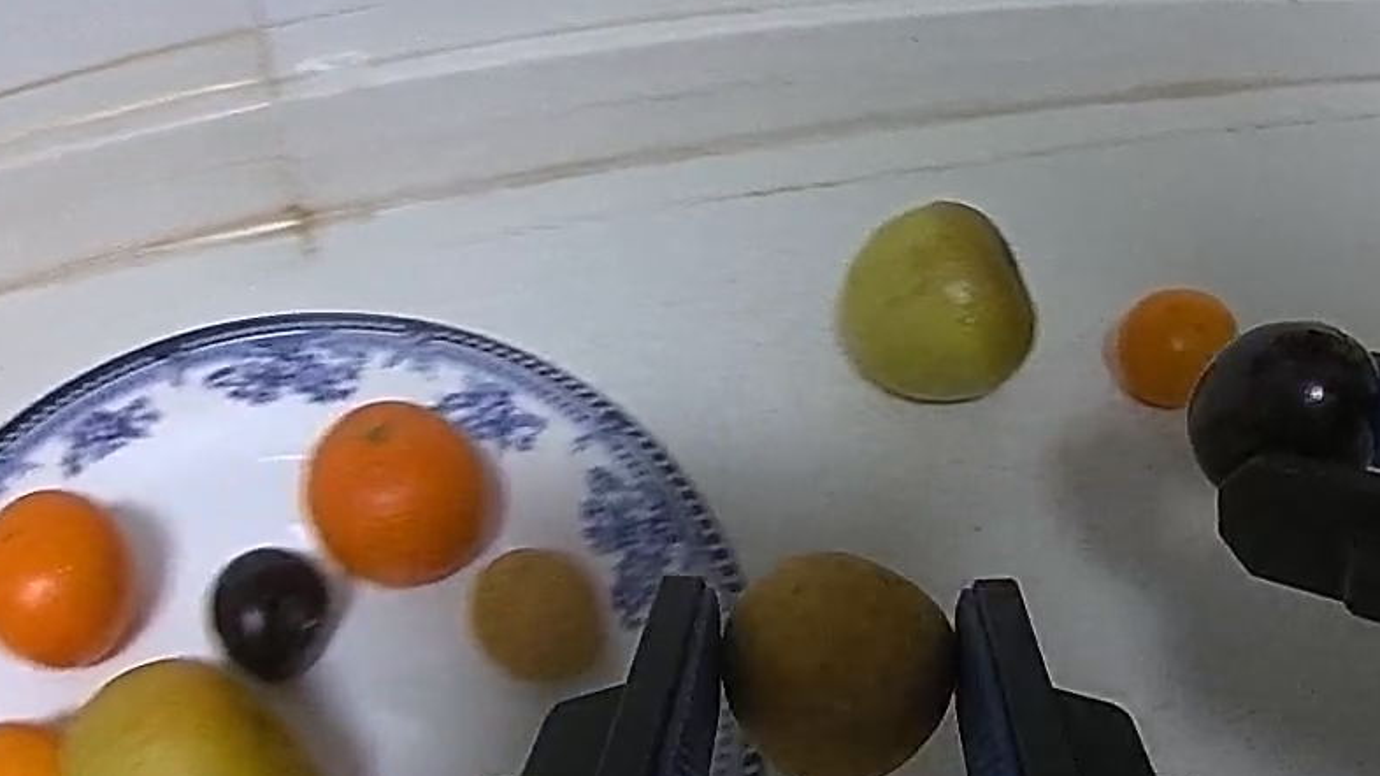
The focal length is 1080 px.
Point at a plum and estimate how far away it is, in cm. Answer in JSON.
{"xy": [1280, 399], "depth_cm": 14.6}
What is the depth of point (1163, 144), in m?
0.388
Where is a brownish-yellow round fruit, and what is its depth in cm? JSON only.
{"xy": [841, 668], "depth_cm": 11.1}
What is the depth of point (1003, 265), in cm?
25.8
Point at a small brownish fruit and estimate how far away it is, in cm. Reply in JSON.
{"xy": [538, 611], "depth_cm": 19.9}
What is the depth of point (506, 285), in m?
0.300
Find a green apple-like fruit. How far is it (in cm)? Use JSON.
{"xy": [938, 302], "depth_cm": 25.1}
